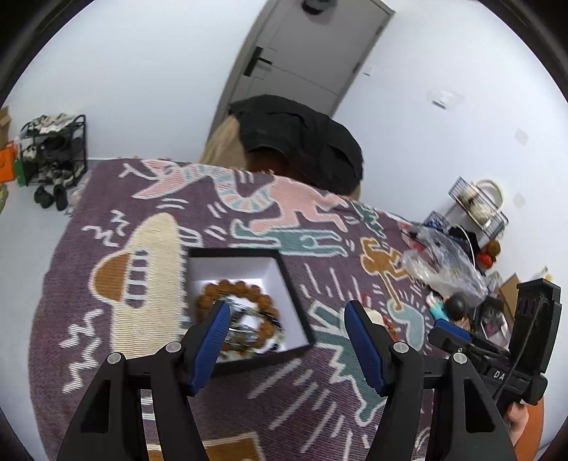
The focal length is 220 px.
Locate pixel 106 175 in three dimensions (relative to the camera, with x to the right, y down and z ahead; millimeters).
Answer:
(-308, -122, 265)

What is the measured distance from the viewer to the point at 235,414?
0.157 metres

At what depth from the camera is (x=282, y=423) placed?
0.166 meters

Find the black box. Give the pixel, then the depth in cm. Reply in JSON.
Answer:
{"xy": [298, 312], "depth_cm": 21.0}

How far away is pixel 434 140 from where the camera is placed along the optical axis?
33.08 inches

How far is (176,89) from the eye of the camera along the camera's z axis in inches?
41.26

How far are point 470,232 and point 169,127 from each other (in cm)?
187.6

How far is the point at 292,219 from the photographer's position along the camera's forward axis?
1.358 ft

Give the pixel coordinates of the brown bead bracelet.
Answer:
[213,293]

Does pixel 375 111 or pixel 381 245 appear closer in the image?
pixel 381 245

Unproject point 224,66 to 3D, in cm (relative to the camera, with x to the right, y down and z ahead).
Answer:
(-40.6, -120.0, 104.2)

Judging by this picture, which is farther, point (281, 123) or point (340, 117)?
point (340, 117)

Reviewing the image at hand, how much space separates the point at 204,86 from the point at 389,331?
5.349ft

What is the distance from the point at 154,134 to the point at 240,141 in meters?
1.224

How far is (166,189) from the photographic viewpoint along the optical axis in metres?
0.323

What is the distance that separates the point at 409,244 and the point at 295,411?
1.885 feet

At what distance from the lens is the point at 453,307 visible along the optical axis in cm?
34.9

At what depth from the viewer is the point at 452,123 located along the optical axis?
0.724 m
